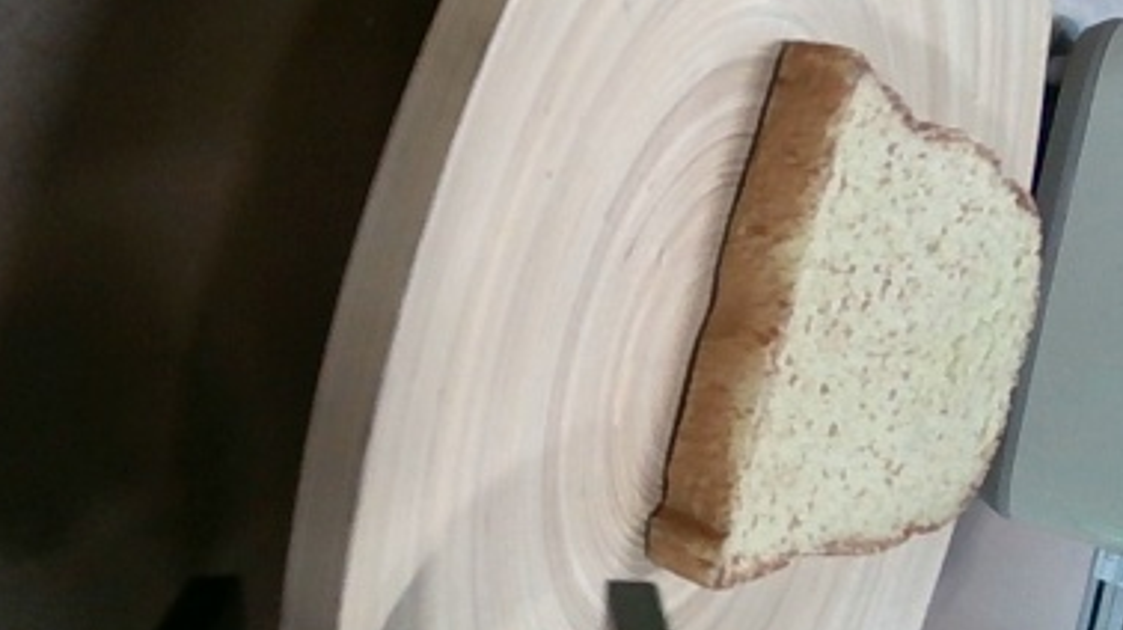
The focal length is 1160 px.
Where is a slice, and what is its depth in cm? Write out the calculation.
Location: (877, 280)
Endpoints: (807, 553), (921, 122)
Size in the image = √((921 - 807)² + (553 - 122)²) = 446 px
Physical size ≈ 10.3 cm
Distance from the camera = focal length × physical size / size in the image = 1160 × 10.3 / 446 = 26.8 cm
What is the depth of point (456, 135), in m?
0.114
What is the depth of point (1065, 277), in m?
0.511
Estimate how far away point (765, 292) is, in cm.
23.7
